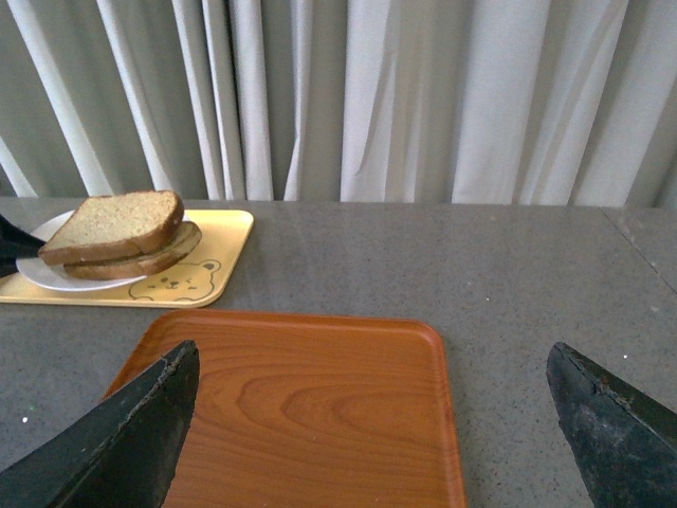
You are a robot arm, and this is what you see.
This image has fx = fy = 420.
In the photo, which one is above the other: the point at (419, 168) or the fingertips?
The point at (419, 168)
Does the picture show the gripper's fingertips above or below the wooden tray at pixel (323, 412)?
Above
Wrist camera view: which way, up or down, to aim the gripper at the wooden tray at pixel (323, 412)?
Down
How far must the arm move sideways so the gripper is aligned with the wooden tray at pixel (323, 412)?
Left by 2.2 cm
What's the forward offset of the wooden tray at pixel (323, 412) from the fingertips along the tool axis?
17.5 cm
